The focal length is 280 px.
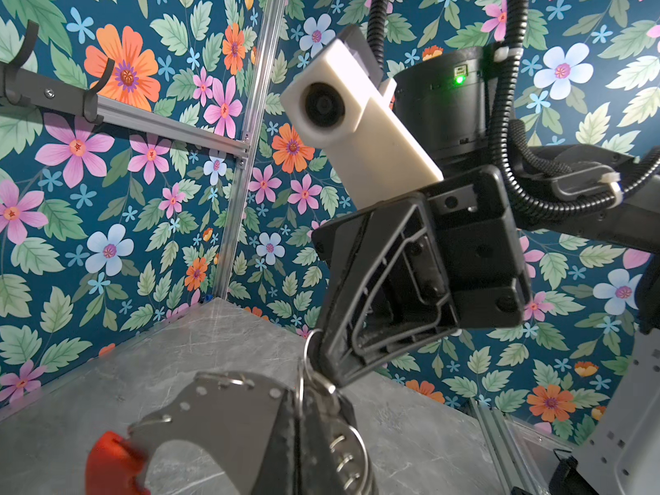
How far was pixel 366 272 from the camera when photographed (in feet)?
0.378

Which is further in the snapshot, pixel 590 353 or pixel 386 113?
pixel 590 353

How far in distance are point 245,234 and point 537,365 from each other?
0.781 metres

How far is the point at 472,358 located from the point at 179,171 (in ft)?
2.574

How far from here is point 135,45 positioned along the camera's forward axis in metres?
0.386

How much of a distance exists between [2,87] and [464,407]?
97.0 centimetres

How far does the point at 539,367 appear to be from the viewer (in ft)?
2.235

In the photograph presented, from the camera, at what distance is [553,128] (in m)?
0.601

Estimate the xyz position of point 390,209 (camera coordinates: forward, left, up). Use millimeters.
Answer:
(136, -28, 17)

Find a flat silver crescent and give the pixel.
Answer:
(220, 411)

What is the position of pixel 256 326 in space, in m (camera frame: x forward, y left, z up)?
(0.695, 0.194, -0.191)

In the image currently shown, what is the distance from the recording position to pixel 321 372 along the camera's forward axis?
98 mm

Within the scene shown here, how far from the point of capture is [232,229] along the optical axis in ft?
2.537

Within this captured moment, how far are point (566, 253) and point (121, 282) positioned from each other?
35.30 inches

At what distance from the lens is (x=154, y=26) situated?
0.405m

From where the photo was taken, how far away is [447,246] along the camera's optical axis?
14.4 cm

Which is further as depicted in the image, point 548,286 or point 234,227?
point 234,227

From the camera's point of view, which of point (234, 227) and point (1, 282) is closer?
point (1, 282)
